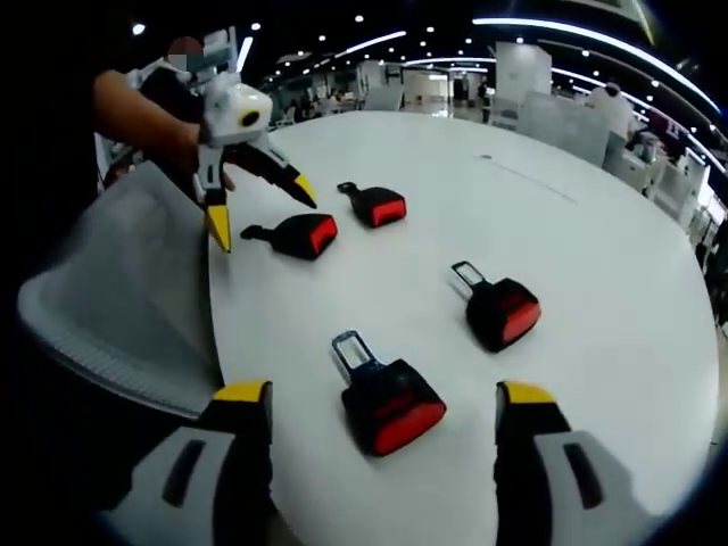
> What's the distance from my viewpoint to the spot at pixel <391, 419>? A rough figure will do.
11 cm.
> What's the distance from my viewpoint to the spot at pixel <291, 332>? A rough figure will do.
19 cm.
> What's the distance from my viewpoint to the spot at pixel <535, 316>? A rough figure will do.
15 cm.
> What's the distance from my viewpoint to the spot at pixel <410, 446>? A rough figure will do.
12 cm.
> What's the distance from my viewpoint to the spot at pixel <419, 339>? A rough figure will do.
18 cm.
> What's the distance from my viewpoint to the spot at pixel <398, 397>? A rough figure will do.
12 cm.
